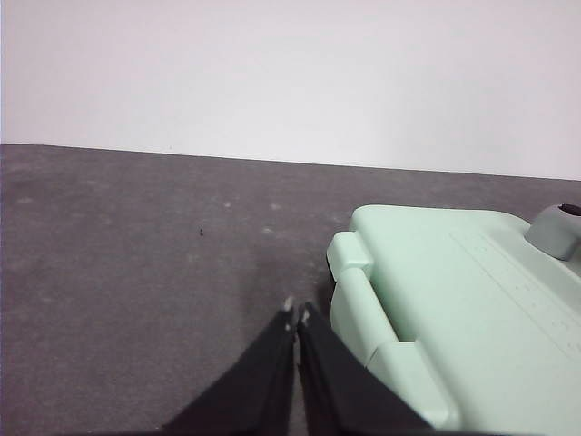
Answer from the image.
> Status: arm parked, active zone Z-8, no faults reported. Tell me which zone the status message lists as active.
The active zone is Z-8.
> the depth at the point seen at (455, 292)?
It's 254 mm away.
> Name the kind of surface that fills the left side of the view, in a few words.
A dark, brownish-grey flat surface.
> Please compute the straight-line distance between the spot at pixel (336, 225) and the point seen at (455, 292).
Roughly 281 mm in a straight line.
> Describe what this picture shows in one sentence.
A pale mint-green object with rounded edges sits on a dark brownish-grey surface in front of a plain whitish background, with a grey rounded part at the right edge and a dark blurry shape at the bottom.
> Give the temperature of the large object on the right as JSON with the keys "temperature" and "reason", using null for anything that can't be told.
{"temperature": null, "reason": "The temperature can't be told from a photo."}
